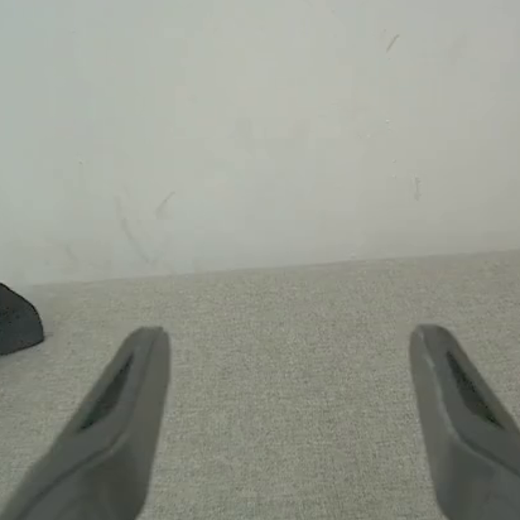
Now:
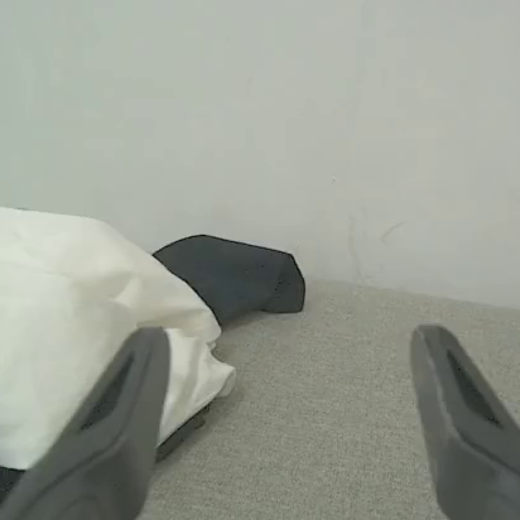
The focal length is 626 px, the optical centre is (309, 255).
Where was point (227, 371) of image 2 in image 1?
out of view
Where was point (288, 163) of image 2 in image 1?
[22, 155]
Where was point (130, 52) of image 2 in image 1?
out of view
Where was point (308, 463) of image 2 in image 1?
out of view
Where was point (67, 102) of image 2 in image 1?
out of view
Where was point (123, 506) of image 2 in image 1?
on the gripper
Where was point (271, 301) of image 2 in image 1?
out of view
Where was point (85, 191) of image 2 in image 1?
out of view
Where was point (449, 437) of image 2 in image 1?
on the gripper
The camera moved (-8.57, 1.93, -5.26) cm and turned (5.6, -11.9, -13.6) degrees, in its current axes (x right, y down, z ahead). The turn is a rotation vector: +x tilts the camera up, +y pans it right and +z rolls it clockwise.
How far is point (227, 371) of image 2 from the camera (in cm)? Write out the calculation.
Same point in image 1: out of view, so can't triangulate
Depth ~ 32.8 cm
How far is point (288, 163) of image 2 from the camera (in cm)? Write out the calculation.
Same point in image 1: (22, 155)
Lens distortion: small
With the camera's turn undone = (22, 155) rotated by (-5.6, 11.9, 13.6) degrees = (191, 176)
Disparity in x = 191 - 288 = -97 px
Pixels from centre = 191 - 309 = -118 px
Depth = (focal length * move right - pixels from centre * move ahead) / disparity = (626 * (-8.57) - (-118) * (-5.26)) / (-97) = (-5364.82 - 620.68) / (-97) = -5985.5 / (-97) = 61.7 cm
